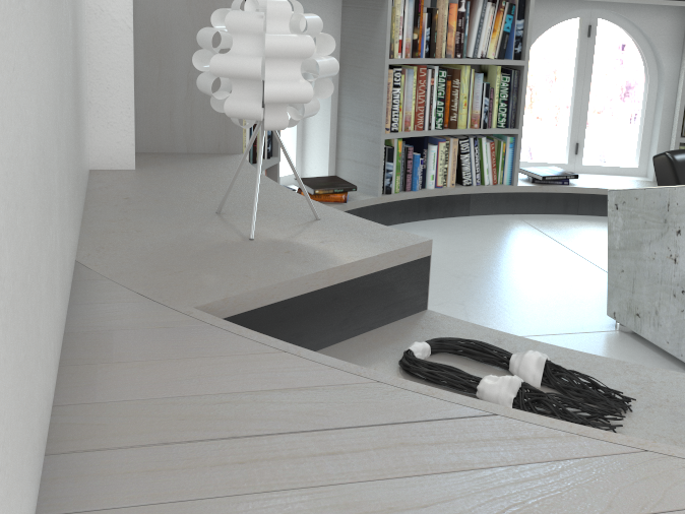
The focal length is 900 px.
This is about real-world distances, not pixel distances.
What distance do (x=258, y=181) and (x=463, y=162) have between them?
10.5 ft

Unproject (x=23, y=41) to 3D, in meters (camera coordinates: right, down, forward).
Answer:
(-0.33, -0.22, 0.94)

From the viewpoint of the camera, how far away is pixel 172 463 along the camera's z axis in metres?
1.10

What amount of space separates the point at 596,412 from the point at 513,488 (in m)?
0.60

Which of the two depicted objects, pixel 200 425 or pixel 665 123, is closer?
pixel 200 425

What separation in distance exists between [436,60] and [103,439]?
13.0 feet

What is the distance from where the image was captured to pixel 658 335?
10.7 ft

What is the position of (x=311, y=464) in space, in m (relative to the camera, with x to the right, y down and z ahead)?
(-0.04, 0.25, 1.10)

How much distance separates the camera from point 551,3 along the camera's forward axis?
17.4 ft

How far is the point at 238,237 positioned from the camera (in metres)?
2.04

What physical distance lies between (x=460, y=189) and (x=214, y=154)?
2406mm

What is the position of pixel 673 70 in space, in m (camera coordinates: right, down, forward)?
(2.02, -1.14, 5.34)

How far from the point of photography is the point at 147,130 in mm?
2937

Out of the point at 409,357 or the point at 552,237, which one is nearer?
the point at 409,357

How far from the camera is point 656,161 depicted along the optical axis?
3464 mm

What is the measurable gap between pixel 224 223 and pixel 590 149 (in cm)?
3106

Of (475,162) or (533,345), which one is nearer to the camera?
(533,345)

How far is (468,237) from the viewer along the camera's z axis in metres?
4.75

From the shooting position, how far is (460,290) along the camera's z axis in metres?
3.91

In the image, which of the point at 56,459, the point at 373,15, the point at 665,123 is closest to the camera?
the point at 56,459

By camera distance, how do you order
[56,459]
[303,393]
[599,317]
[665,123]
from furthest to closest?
[665,123] → [599,317] → [303,393] → [56,459]

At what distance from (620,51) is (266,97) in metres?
31.3

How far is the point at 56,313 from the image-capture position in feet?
4.35
